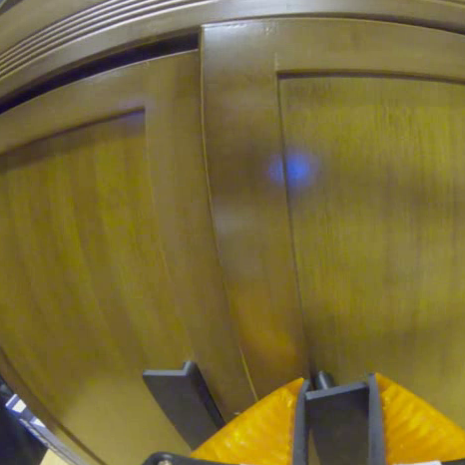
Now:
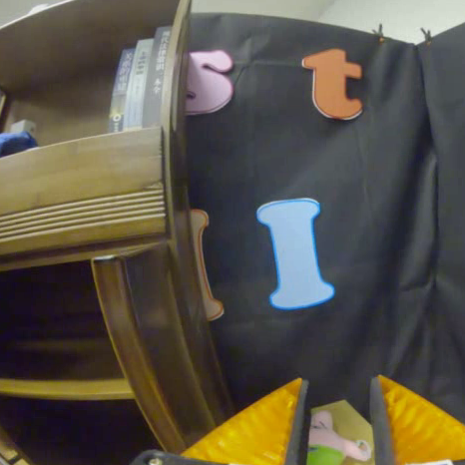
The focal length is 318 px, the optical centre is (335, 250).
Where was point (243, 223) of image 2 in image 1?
hidden
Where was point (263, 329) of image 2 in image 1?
hidden
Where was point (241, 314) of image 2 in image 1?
hidden
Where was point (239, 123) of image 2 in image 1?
hidden
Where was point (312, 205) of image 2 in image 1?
out of view
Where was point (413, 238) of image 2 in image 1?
out of view
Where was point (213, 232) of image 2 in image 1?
hidden
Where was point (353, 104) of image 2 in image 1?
out of view
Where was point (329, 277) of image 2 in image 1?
out of view
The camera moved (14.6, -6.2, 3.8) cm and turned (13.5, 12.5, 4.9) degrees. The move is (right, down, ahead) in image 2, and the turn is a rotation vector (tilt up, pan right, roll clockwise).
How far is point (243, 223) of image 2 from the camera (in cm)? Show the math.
In image 1: hidden, so can't triangulate
Depth ≈ 71.4 cm
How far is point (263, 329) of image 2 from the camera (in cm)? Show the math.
In image 1: hidden, so can't triangulate
Depth ≈ 73.9 cm
